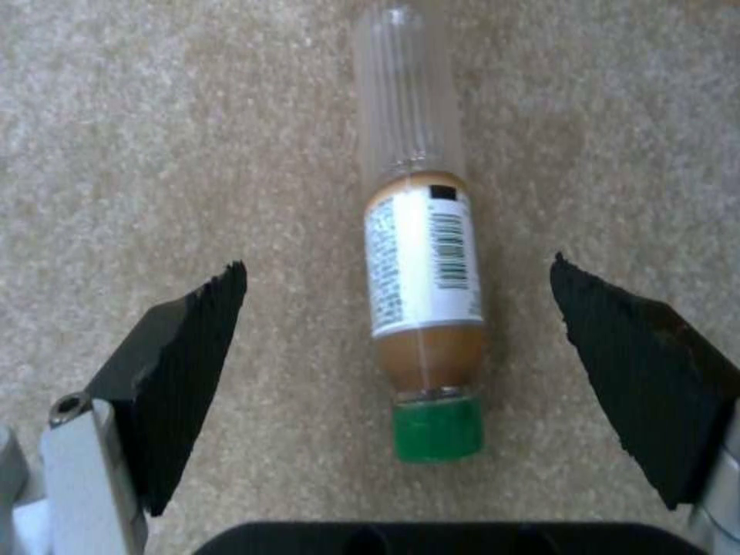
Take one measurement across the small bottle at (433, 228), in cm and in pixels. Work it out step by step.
Actual size ≈ 4.8 cm
Endpoints: (365, 234), (471, 225)
Size in the image = sqrt((471 - 365)^2 + (234 - 225)^2) = 106 px
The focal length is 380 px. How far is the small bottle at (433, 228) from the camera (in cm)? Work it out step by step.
Distance from the camera = focal length * actual size / size in the image = 380 * 4.8 / 106 = 17.2 cm
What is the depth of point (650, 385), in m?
0.09
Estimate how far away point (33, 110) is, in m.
0.24
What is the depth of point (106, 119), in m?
0.24
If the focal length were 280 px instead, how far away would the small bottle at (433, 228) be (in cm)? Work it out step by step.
Distance from the camera = focal length * actual size / size in the image = 280 * 4.8 / 106 = 12.7 cm
